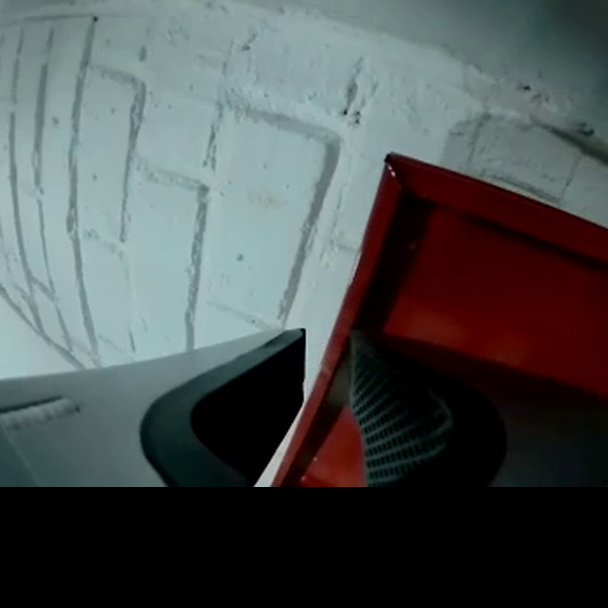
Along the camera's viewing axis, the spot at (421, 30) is eight centimetres out.
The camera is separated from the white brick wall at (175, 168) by fourteen centimetres.
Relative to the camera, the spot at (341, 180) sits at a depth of twelve centimetres.
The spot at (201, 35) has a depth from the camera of eleven centimetres.
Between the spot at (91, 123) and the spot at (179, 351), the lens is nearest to the spot at (91, 123).
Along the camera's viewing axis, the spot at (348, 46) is ten centimetres out.
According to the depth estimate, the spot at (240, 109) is twelve centimetres from the camera.
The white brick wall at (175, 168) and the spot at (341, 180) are ten centimetres apart.
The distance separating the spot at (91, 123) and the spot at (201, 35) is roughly ten centimetres.
